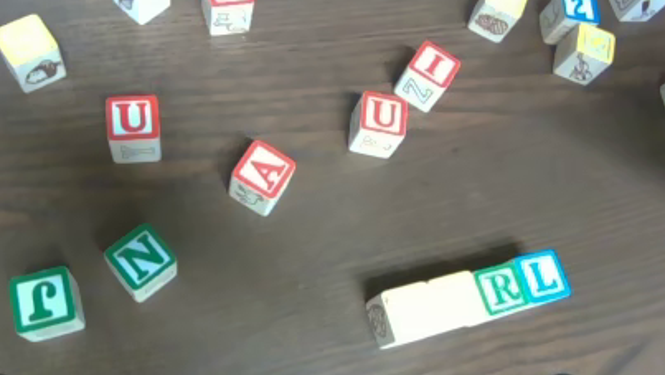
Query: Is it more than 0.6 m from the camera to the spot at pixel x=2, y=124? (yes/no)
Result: No.
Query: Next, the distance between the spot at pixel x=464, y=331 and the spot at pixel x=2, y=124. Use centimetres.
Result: About 31.7 cm.
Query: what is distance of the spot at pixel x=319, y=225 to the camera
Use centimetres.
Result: About 34.4 cm.
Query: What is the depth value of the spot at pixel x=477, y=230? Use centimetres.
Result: About 37.5 cm.
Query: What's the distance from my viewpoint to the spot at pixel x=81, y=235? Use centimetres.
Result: About 30.1 cm.
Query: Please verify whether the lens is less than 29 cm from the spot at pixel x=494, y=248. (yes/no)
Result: No.
